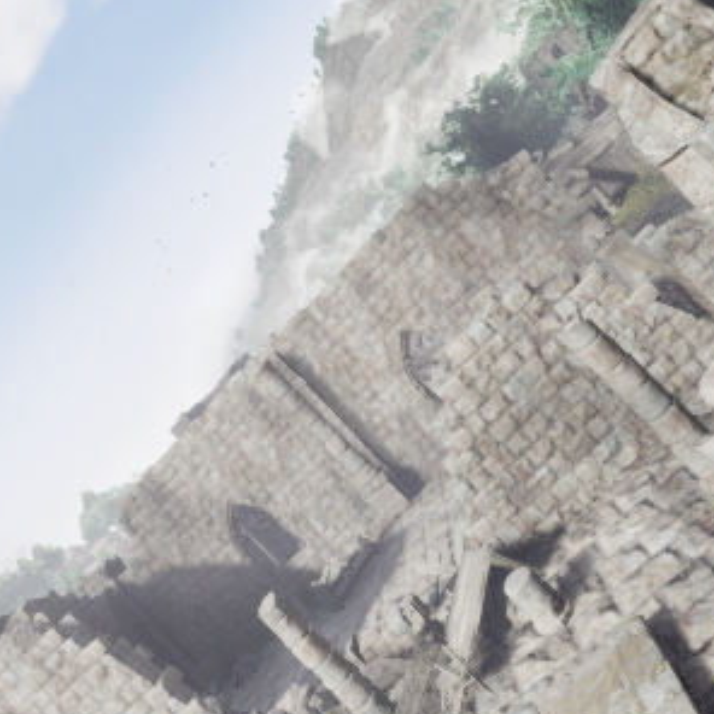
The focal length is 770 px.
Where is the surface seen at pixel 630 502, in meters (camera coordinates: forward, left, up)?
(14.08, -4.77, -2.61)

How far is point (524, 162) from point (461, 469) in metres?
11.8

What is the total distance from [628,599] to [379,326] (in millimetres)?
14169

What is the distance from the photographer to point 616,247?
65.3ft

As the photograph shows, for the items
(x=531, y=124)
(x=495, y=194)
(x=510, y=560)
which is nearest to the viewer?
(x=510, y=560)

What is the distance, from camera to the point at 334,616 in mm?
21947

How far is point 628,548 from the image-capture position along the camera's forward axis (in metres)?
12.9

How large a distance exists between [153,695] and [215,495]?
9.79 meters

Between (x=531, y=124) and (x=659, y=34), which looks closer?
(x=659, y=34)

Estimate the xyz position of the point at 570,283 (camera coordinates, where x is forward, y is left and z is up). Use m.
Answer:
(14.93, -3.92, 1.35)

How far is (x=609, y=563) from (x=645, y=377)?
10.6ft

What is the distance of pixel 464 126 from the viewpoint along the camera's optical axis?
171ft

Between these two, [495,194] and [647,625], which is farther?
[495,194]

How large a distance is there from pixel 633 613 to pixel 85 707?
12122 mm

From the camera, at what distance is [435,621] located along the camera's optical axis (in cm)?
1484

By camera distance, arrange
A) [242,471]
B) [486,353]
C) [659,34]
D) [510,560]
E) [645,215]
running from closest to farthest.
[659,34], [510,560], [486,353], [242,471], [645,215]

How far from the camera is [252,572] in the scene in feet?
86.1

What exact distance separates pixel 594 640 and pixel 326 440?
555 inches

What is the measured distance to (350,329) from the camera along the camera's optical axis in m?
24.9

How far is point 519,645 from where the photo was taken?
42.7ft

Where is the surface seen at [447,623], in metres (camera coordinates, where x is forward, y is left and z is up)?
(14.63, -1.65, -5.06)

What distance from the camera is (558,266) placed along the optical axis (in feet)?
79.7

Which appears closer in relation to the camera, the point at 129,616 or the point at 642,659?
the point at 642,659
